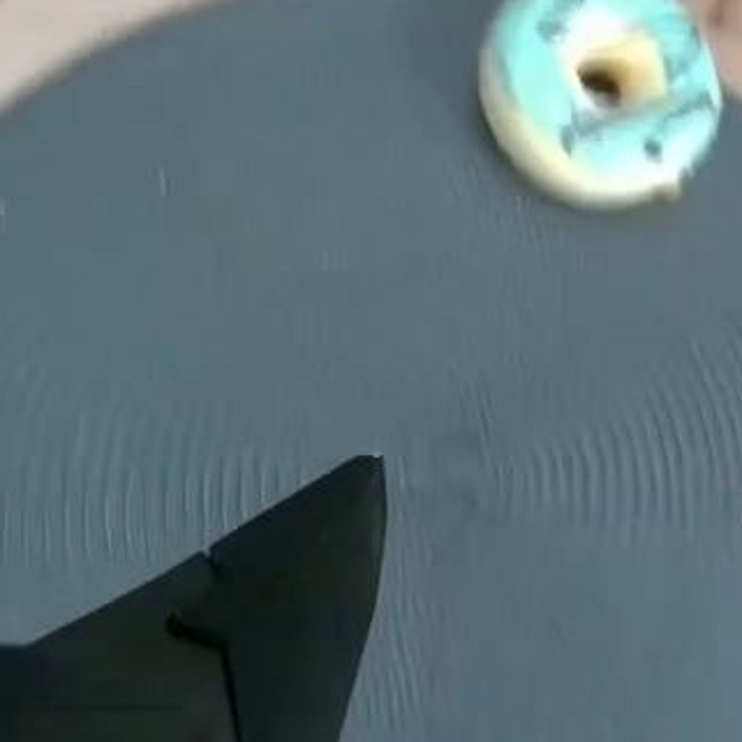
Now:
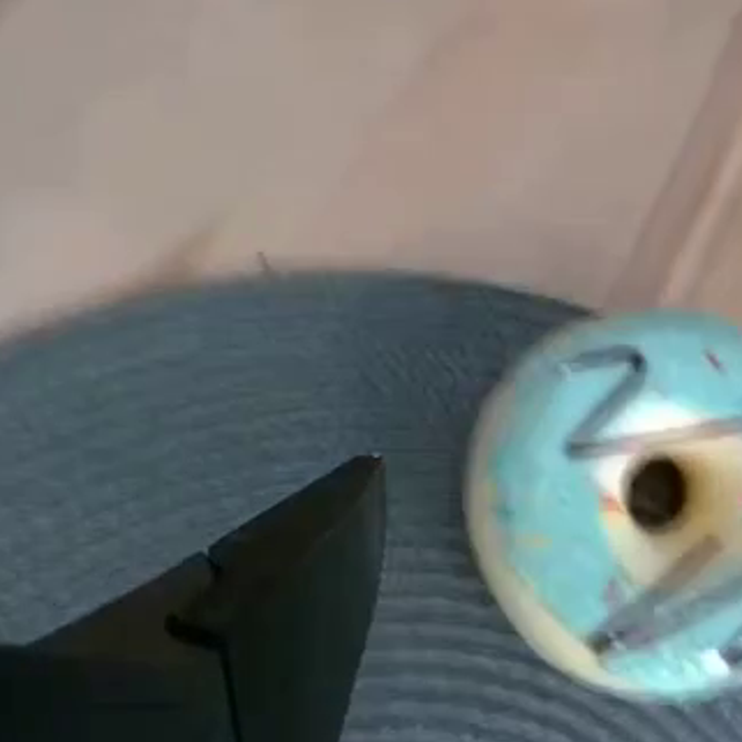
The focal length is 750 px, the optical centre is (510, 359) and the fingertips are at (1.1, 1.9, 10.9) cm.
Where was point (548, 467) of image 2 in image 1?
[528, 41]
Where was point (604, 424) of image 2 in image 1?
[562, 15]
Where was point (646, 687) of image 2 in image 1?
[598, 168]
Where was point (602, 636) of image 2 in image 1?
[567, 130]
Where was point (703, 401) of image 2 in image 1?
[622, 7]
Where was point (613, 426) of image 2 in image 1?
[568, 19]
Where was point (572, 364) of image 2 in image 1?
out of view
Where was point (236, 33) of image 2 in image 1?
out of view
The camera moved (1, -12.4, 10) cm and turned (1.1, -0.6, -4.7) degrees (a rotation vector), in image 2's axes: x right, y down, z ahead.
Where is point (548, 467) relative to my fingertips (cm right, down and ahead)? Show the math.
Match in image 1: (528, 41)
Lens distortion: small
With the camera's turn undone = (528, 41) rotated by (-1.1, 0.6, 4.7) degrees = (561, 61)
Parallax in y = 61 − 467 = -406 px
Pixels from centre = 61 − 359 = -298 px
Depth = (focal length × move down − pixels from centre × move ahead) / parallax = (750 × (-12.4) − (-298) × 10) / (-406) = (-9300 − (-2980)) / (-406) = -6320 / (-406) = 15.6 cm
Right of the camera = (x − centre x) × depth / focal length = (548 − 510) × 15.6 / 750 = 0.8 cm
Down from the camera = (y − centre y) × depth / focal length = (467 − 359) × 15.6 / 750 = 2.2 cm
From the fingertips = (right, down, depth) − fingertips = (0.8, 2.2, 15.6) − (1.1, 1.9, 10.9) = (-0.3, 0.3, 4.7) cm
Between the fingers? no
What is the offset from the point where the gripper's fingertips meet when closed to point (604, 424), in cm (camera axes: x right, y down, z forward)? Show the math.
Match in image 1: (562, 15)
Lens distortion: small
With the camera's turn undone = (562, 15) rotated by (-1.1, 0.6, 4.7) degrees = (597, 38)
Parallax in y = 38 − 424 = -386 px
Pixels from centre = 38 − 359 = -321 px
Depth = (focal length × move down − pixels from centre × move ahead) / parallax = (750 × (-12.4) − (-321) × 10) / (-386) = (-9300 − (-3210)) / (-386) = -6090 / (-386) = 15.8 cm
Right of the camera = (x − centre x) × depth / focal length = (604 − 510) × 15.8 / 750 = 2.0 cm
Down from the camera = (y − centre y) × depth / focal length = (424 − 359) × 15.8 / 750 = 1.4 cm
From the fingertips = (right, down, depth) − fingertips = (2.0, 1.4, 15.8) − (1.1, 1.9, 10.9) = (0.9, -0.5, 4.9) cm
Between the fingers? no
